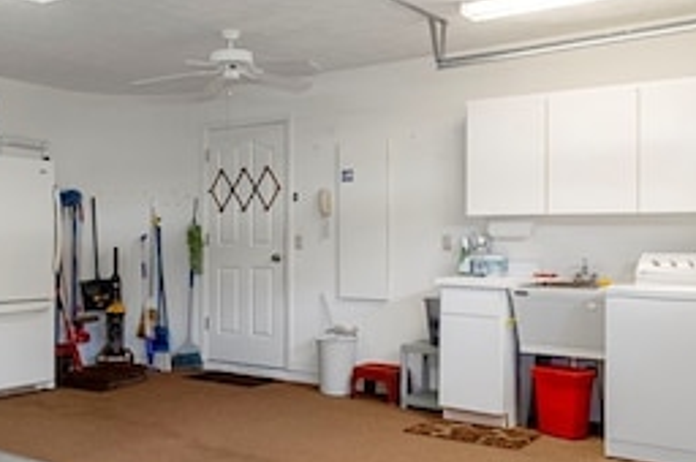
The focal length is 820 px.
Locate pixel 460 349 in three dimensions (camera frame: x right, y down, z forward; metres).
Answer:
(0.75, 0.84, 5.99)

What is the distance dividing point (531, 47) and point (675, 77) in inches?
37.5

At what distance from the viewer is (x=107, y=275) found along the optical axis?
7938 mm

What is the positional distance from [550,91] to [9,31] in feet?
12.9

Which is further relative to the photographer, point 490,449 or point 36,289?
point 36,289

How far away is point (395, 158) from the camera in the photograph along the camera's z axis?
7.04 meters

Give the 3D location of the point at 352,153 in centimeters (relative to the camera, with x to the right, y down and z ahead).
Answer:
(-1, -68, 727)

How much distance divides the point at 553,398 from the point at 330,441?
5.04ft

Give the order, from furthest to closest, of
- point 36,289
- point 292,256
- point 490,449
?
1. point 292,256
2. point 36,289
3. point 490,449

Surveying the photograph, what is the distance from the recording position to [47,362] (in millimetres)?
6580

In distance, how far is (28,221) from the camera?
638 cm

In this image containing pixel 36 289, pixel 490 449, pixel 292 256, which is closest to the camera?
pixel 490 449

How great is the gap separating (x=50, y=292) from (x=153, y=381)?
128 centimetres

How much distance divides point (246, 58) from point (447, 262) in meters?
2.49

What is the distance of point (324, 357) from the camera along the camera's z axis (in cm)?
688

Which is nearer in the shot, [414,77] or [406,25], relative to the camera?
[406,25]

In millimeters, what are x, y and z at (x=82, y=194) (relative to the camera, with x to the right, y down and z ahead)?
(-2627, -364, 7744)

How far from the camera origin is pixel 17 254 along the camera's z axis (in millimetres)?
6260

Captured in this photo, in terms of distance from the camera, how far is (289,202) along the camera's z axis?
7.65 m

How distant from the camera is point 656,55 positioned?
6.05 metres

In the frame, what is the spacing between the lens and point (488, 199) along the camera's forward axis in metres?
6.22

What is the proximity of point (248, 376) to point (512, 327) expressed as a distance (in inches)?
108

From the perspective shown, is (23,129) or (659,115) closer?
(659,115)
